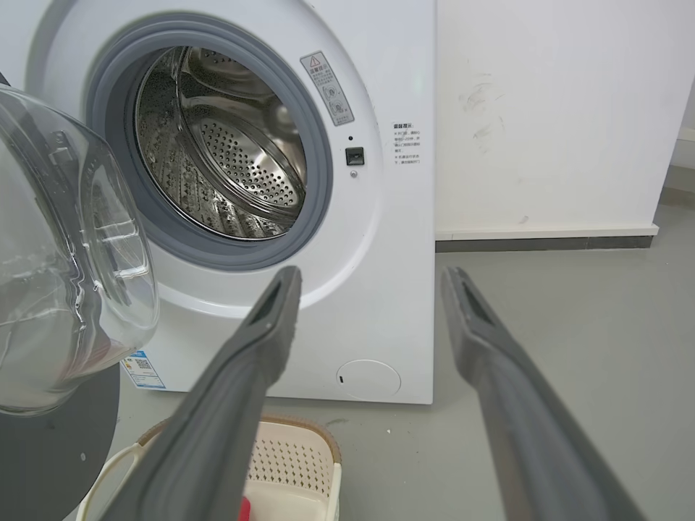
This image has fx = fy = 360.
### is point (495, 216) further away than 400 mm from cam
yep

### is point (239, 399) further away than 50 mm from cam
yep

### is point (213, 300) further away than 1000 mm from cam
nope

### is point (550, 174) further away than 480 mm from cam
yep

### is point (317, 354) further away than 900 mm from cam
nope

